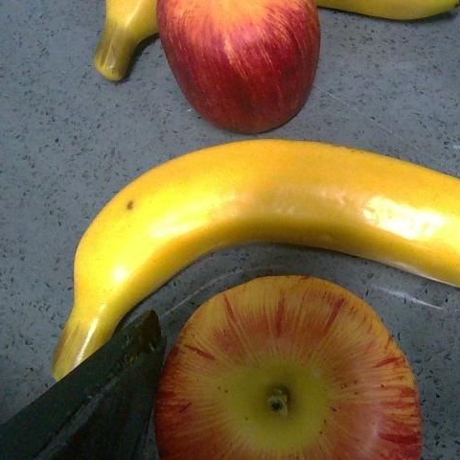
- In a depth visualization where nearer surfaces are drawn brighter, which would appear brighter, the banana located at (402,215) or the apple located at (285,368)?
- the apple
- Two claims: the banana is to the left of the apple, or the banana is to the right of the apple, from the camera's view. Which direction appears in the false claim: left or right?
- left
- Turning the photo upside down by spinning it 180 degrees, on which side would the banana appear, right or left?
- left
- Of the apple and the banana, is the banana the one that isn't nearer the camera?
- yes
